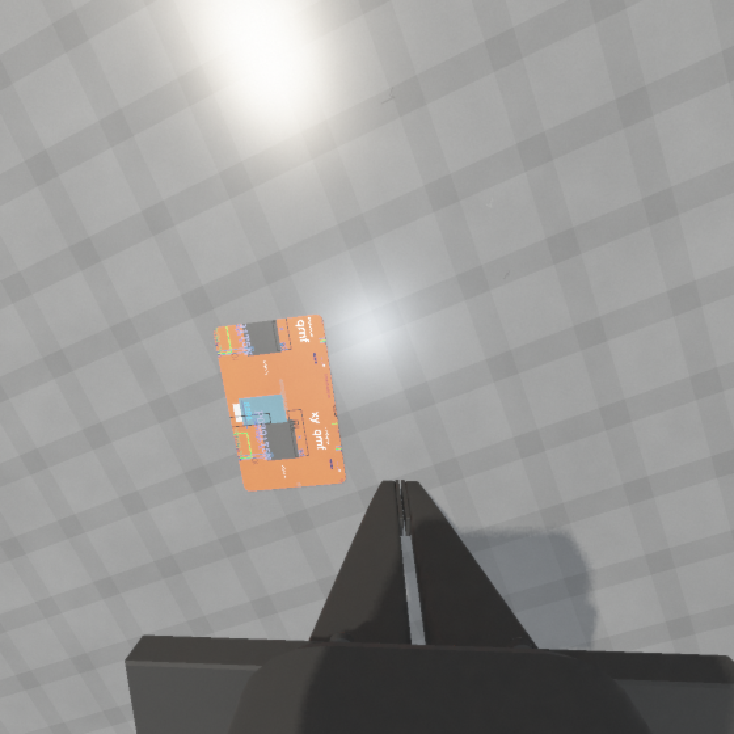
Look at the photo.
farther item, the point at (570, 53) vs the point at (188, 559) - the point at (188, 559)
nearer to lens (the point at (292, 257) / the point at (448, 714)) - the point at (448, 714)
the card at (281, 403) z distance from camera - 15.7 centimeters
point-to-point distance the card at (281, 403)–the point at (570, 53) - 19.3 centimeters
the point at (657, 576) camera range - 16.1 centimeters
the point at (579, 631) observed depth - 16.8 centimeters
